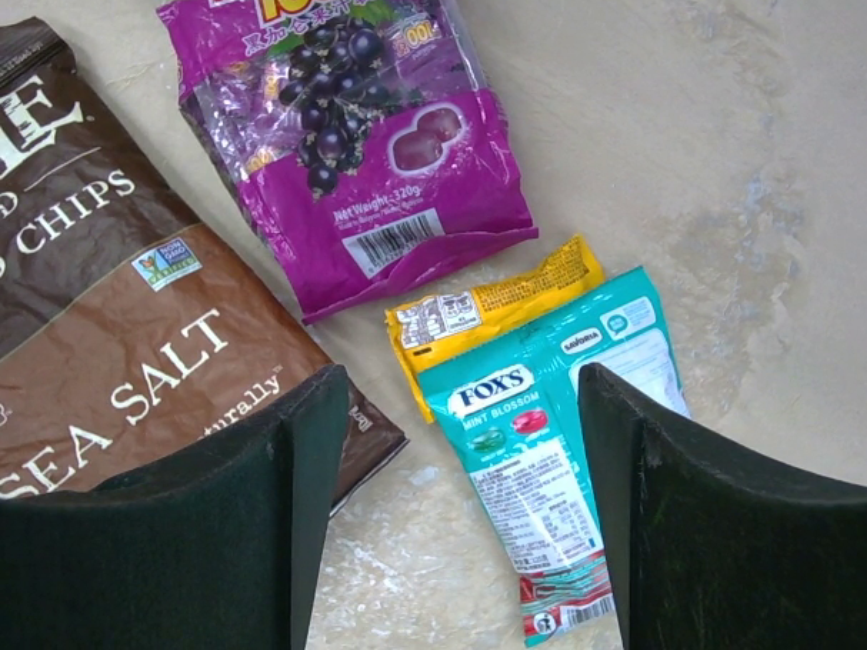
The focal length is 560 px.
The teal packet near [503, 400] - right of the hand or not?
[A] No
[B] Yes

B

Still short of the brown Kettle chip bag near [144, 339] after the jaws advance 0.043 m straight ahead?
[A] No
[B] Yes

B

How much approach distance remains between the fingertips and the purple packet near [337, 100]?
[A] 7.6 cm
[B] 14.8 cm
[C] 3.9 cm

B

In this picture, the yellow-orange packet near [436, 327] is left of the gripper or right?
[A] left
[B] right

A

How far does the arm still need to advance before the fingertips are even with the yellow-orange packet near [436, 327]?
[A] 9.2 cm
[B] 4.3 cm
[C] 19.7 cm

A

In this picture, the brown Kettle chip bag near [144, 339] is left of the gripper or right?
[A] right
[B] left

B

